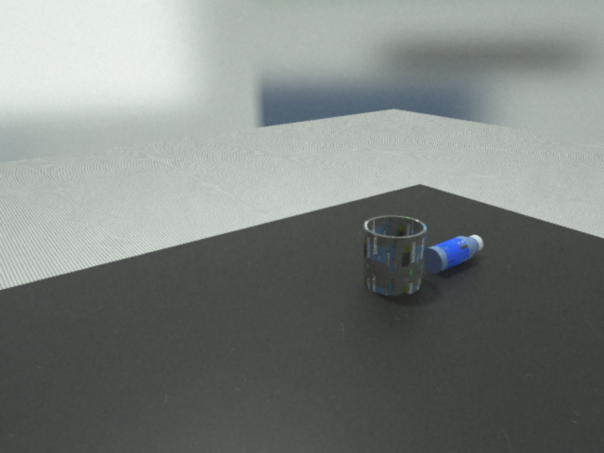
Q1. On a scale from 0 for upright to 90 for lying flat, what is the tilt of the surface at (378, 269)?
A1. 2°

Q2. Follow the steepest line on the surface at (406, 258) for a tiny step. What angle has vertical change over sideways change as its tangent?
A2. 89°

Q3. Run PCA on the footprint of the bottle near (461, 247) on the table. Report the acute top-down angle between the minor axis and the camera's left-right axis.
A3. 53°

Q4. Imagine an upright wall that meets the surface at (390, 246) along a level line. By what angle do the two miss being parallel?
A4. 0°

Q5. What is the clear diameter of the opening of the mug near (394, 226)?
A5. 8.9cm

